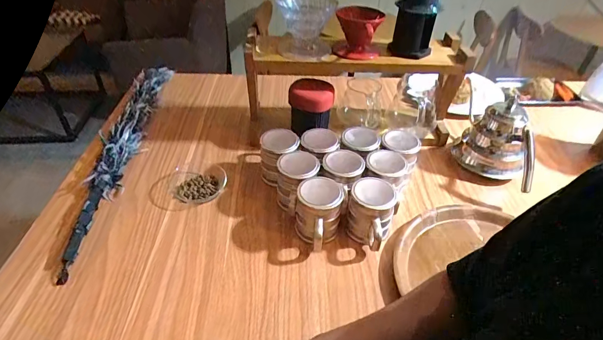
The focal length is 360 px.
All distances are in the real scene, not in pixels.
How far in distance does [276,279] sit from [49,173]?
6.812 ft

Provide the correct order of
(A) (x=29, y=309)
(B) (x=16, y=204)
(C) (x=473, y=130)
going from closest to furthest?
(A) (x=29, y=309) → (C) (x=473, y=130) → (B) (x=16, y=204)

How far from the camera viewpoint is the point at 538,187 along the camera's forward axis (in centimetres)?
68.8

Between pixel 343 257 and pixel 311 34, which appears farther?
pixel 311 34

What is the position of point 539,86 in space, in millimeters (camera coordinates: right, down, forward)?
(640, -225, 963)

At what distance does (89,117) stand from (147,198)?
7.371ft

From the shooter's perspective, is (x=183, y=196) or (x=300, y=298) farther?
(x=183, y=196)

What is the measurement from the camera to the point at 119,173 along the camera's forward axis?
0.689 metres

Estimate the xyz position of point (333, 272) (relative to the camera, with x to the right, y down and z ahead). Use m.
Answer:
(0.049, 0.157, 0.547)

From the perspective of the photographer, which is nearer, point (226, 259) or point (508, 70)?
point (226, 259)

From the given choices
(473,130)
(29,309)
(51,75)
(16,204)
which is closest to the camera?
(29,309)

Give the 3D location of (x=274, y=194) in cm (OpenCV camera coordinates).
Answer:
(-5.2, 4.6, 67.4)

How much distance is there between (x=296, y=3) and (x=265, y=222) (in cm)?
40.5

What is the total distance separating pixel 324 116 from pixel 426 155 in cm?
24.0

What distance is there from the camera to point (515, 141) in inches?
25.97

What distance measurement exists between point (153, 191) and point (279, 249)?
27.1cm

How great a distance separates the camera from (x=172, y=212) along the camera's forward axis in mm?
632

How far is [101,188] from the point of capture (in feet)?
2.113

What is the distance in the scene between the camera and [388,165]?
62.2 centimetres

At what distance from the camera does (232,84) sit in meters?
1.028

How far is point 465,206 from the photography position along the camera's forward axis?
0.635 metres

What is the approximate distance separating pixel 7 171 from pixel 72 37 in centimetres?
91.4

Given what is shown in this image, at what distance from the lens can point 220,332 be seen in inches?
18.78
